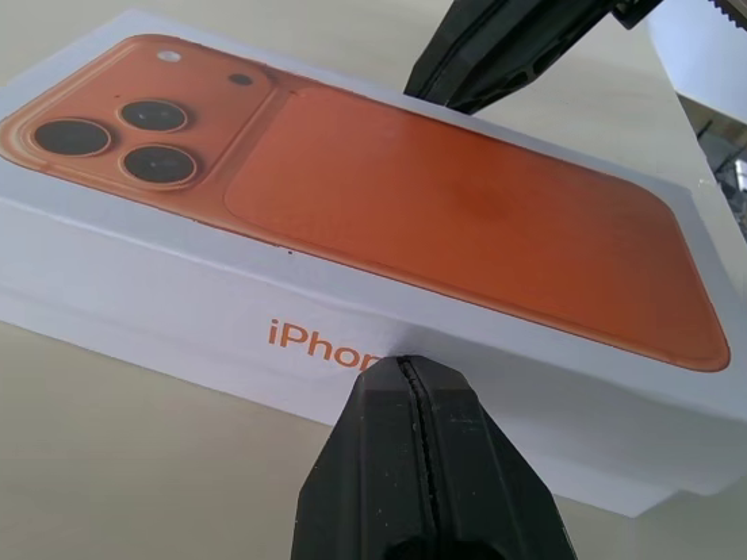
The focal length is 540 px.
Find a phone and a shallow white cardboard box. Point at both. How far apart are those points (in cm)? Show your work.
Phone: pixel (232, 142), depth ≈ 12.2 cm
Shallow white cardboard box: pixel (146, 287), depth ≈ 10.3 cm
Gap in the image plane ≈ 3.7 cm
Depth gap = 12.2 − 10.3 = 1.9 cm
Total distance = √(gap in the image plane² + depth gap²) = √(3.7² + 1.9²) = 4.2 cm
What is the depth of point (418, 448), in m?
0.067
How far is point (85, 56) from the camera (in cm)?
13.5
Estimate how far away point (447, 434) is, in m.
0.067
